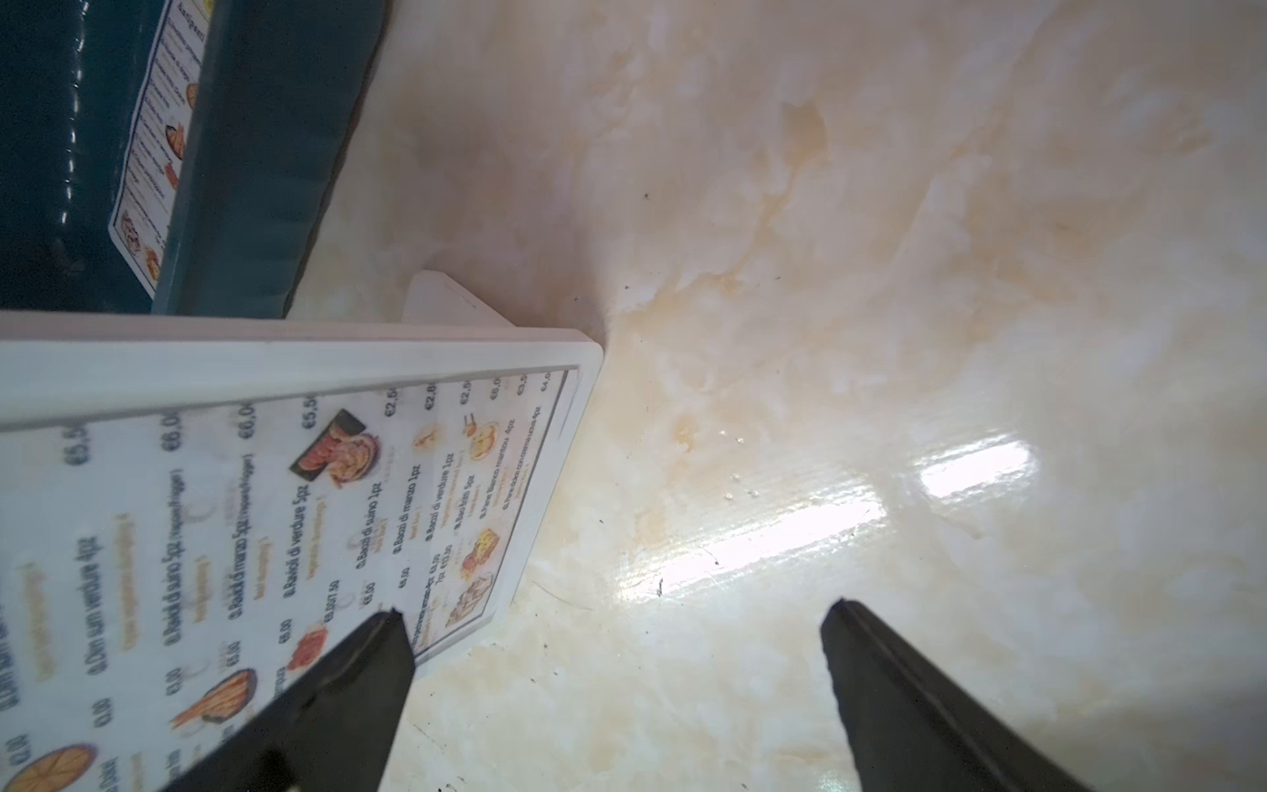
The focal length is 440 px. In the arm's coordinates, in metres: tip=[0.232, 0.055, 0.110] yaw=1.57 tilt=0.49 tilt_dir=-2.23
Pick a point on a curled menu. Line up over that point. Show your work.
Curled menu: at (208, 537)
Spot straight below the gripper: (717, 465)
Error right in the picture: about -0.099 m
Error up in the picture: about 0.011 m (as if seen from straight overhead; perspective puts the point's pixel below the landing spot)
Picture right, in the arm's axes = (cos(yaw), sin(yaw)) = (cos(1.57), sin(1.57)) = (0.001, 1.000)
Picture up, in the arm's axes = (-sin(yaw), cos(yaw)) = (-1.000, 0.001)
Move = error right * picture right + error up * picture up = -0.099 * (0.001, 1.000) + 0.011 * (-1.000, 0.001) = (-0.011, -0.099) m
New position = tip + move = (0.232, 0.055) + (-0.011, -0.099) = (0.221, -0.044) m
Length of the move = sqrt((-0.011)^2 + (-0.099)^2) = 0.100 m
Lined up before the move (within 0.02 m)? 0.100 >= 0.02, so no
